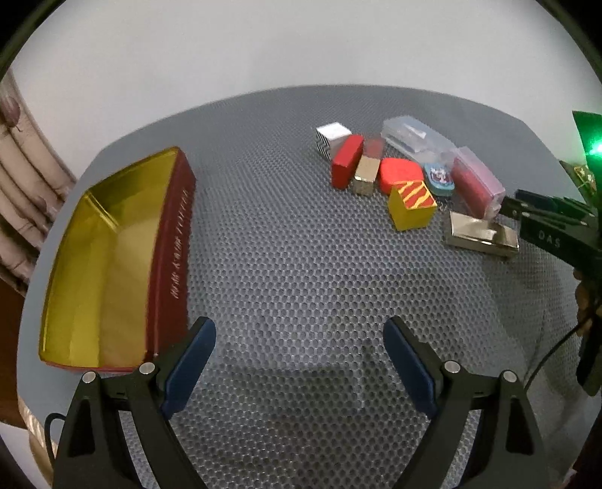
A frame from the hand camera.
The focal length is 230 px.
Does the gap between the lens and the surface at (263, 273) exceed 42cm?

no

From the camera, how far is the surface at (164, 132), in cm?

That's 33.6cm.

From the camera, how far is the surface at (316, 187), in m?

About 0.219m from the camera.

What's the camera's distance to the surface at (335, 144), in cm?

21.6cm, roughly.

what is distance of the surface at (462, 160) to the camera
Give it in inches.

That's 7.3in.

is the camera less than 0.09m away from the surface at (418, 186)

no

